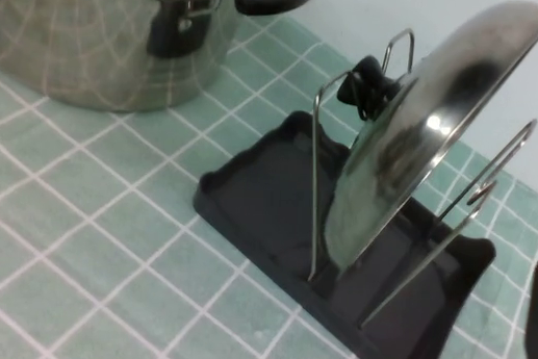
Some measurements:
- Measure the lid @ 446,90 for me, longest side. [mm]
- It's 175 millimeters long.
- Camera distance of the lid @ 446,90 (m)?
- Estimated at 0.319 meters.
